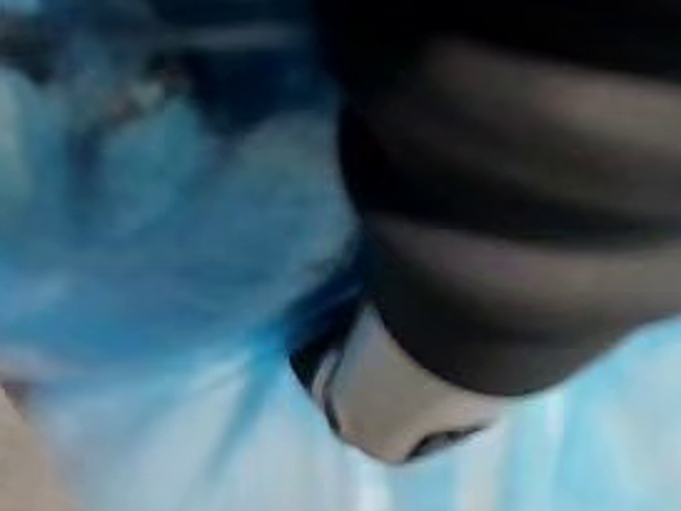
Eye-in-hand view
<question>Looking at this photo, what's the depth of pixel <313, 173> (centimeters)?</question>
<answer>10.0 centimeters or so.</answer>
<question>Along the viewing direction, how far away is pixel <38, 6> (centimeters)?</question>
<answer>Looks like 8.2 centimeters.</answer>
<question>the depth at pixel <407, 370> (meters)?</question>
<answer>0.083 meters or so.</answer>
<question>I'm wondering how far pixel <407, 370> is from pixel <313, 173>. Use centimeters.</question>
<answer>Best guess: 3.0 centimeters.</answer>
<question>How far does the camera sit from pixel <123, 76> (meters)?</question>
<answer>I'd say 0.088 meters.</answer>
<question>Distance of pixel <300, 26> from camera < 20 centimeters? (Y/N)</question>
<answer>Y</answer>
